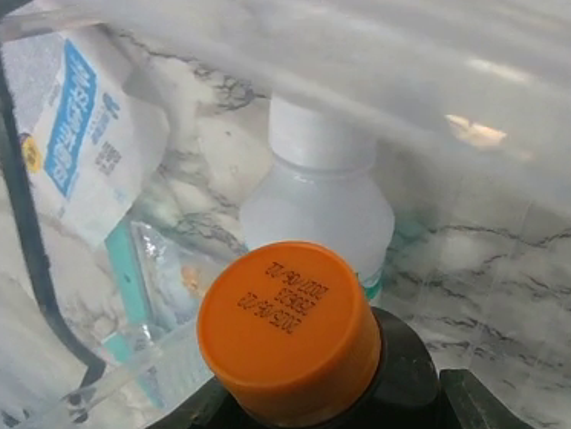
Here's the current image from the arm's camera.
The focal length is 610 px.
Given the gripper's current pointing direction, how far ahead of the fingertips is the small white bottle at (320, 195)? 4.1 cm
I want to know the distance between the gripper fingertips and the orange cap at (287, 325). 5.4 cm
